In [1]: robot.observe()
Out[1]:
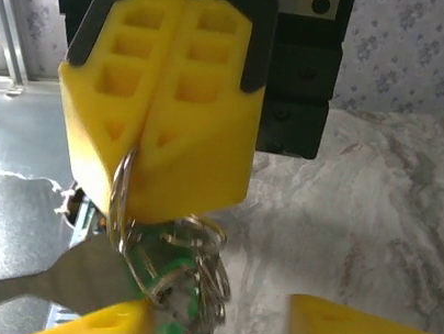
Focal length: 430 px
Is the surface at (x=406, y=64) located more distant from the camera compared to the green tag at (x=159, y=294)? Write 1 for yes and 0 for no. 1
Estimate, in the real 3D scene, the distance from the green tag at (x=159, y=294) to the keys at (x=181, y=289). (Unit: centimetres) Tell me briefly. The green tag at (x=159, y=294) and the keys at (x=181, y=289) sit about 0.6 cm from each other.
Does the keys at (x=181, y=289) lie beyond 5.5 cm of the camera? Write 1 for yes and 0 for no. 1
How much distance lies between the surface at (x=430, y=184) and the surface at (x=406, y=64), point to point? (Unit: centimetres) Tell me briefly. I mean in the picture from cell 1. Straight-line distance, the surface at (x=430, y=184) to the surface at (x=406, y=64): 25.8 cm.
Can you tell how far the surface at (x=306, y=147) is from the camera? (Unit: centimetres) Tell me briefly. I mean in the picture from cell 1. Along the camera's viewing axis, the surface at (x=306, y=147) is 16.4 cm out.
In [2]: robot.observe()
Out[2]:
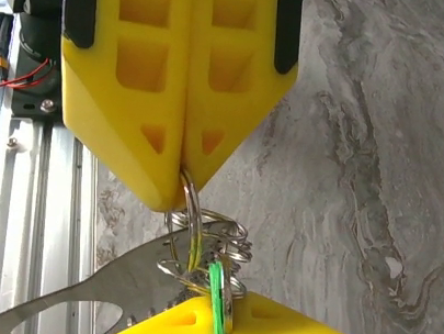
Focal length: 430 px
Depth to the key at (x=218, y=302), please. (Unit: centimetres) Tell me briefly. Measured from the camera, the key at (x=218, y=302) is 7.7 cm away.
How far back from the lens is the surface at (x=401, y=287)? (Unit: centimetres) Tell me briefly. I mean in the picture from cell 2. Looking through the camera, the surface at (x=401, y=287) is about 42.6 cm away.
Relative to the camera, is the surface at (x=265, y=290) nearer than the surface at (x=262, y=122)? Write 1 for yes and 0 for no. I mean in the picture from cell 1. 0
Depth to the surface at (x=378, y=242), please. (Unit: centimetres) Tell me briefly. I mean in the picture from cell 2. From where the picture was taken, the surface at (x=378, y=242) is about 44.6 cm away.
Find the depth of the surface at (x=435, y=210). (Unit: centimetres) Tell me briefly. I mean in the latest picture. The camera sees the surface at (x=435, y=210) at a depth of 48.7 cm.
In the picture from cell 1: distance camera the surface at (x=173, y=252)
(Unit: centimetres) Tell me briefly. The surface at (x=173, y=252) is at a depth of 10.6 cm.
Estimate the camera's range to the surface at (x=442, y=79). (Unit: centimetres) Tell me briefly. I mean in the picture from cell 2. The surface at (x=442, y=79) appears at a camera distance of 61.3 cm.
